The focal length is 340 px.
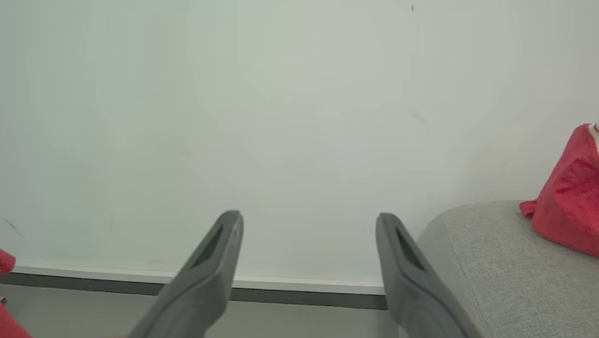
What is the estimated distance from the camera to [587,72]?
0.508 meters

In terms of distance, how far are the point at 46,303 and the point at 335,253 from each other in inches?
27.99

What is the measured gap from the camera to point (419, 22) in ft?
1.725

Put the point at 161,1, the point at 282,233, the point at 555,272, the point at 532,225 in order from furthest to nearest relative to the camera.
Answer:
1. the point at 282,233
2. the point at 161,1
3. the point at 532,225
4. the point at 555,272

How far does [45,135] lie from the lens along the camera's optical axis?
69.9cm

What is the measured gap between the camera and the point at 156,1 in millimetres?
575

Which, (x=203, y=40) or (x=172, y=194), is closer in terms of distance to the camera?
(x=203, y=40)

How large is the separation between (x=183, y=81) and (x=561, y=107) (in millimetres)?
636

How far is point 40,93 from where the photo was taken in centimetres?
66.7

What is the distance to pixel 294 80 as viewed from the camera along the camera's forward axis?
586 millimetres

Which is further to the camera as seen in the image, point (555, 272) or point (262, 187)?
point (262, 187)

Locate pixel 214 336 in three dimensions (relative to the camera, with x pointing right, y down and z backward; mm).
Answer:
(-180, 351, -687)

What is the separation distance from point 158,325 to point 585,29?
2.181 feet

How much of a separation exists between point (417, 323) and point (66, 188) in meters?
0.853

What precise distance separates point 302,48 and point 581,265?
47.2 cm

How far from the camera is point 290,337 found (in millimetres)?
674

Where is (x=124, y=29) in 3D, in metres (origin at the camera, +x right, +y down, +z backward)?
(-0.297, -0.235, -0.600)

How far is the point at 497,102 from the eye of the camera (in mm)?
546

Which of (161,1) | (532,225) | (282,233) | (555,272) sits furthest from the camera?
(282,233)

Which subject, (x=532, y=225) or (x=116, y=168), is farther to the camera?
(x=116, y=168)

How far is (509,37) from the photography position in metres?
0.511

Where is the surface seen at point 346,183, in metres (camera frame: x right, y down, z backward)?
(0.089, 0.028, -0.639)

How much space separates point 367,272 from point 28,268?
84.0cm
